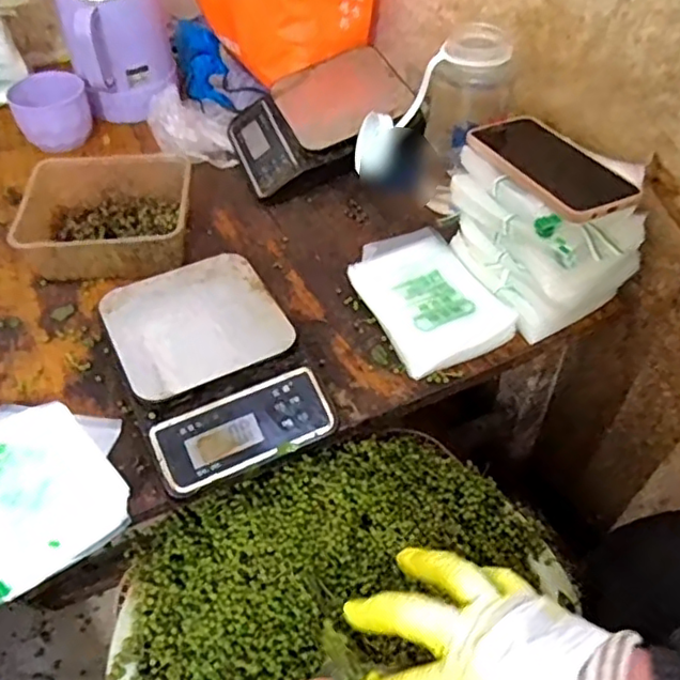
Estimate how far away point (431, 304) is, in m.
0.635
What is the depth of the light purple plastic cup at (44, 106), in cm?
85.0
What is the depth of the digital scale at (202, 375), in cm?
58.3
